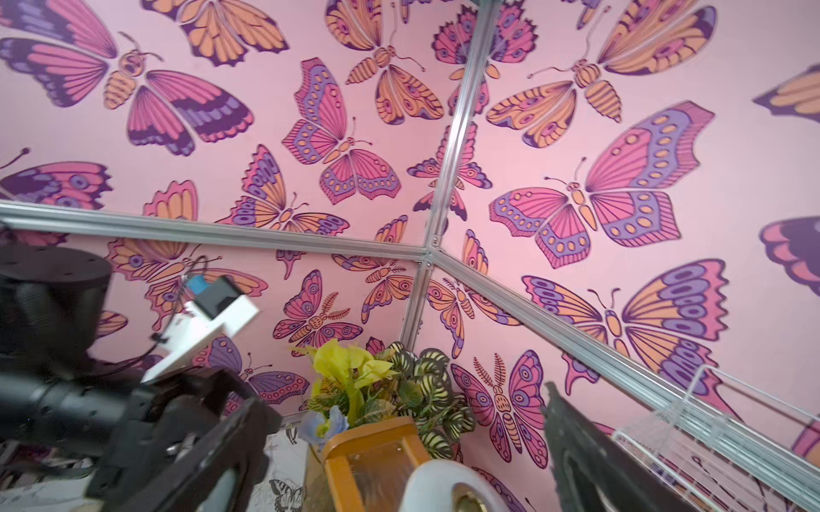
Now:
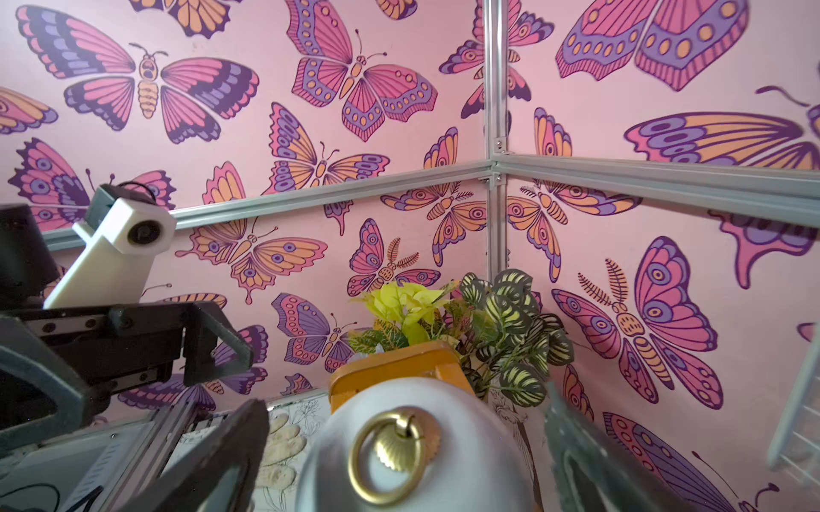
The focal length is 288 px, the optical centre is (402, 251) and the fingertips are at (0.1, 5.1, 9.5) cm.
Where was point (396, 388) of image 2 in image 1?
[447, 468]
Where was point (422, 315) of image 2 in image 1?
[371, 382]
